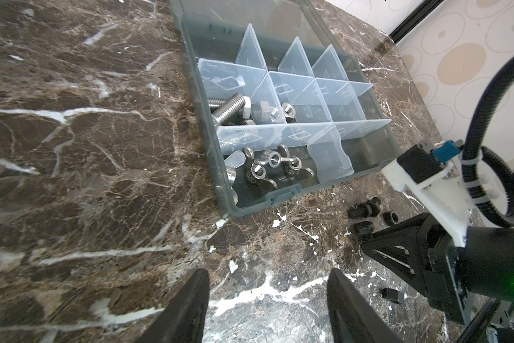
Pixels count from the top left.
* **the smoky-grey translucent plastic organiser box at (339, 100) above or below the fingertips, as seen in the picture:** Above.
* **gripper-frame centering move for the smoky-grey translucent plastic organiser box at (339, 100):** Right by 114 mm, up by 43 mm.
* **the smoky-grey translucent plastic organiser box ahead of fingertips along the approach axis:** 256 mm.
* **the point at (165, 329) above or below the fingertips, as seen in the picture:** Below.
